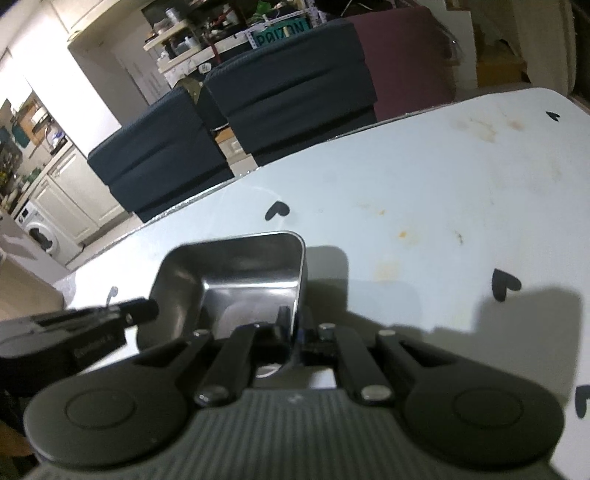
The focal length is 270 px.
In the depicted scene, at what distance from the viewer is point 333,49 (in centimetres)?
49.8

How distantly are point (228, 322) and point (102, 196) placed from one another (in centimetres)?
232.9

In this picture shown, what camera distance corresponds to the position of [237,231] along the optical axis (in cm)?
28.4

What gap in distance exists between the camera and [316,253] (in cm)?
23.2

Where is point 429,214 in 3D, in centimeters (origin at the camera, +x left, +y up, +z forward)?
(-11.3, 3.2, 21.3)

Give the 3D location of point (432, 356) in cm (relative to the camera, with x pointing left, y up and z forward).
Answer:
(-4.0, -3.1, 7.0)

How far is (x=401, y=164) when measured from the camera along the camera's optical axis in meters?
0.259

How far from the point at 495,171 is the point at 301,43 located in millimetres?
502

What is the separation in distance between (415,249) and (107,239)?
254.5 cm

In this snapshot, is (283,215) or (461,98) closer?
(283,215)

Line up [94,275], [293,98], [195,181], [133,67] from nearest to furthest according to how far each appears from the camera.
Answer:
[94,275] < [293,98] < [195,181] < [133,67]

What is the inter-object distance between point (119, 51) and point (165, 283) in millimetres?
2293

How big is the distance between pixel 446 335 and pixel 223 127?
1.931m

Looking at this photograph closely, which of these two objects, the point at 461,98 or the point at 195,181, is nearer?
the point at 195,181

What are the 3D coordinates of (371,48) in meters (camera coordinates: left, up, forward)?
(-0.407, 1.112, 1.163)

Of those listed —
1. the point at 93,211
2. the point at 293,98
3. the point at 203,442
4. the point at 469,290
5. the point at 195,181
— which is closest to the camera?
the point at 203,442

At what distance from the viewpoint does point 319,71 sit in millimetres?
537

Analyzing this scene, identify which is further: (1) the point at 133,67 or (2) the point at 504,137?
(1) the point at 133,67

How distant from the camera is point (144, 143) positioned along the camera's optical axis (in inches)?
23.23

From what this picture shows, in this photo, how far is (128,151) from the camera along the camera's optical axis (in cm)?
59.7

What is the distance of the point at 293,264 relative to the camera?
19.3cm

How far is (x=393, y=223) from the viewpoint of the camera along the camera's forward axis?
0.726 ft

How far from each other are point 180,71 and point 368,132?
1.670m
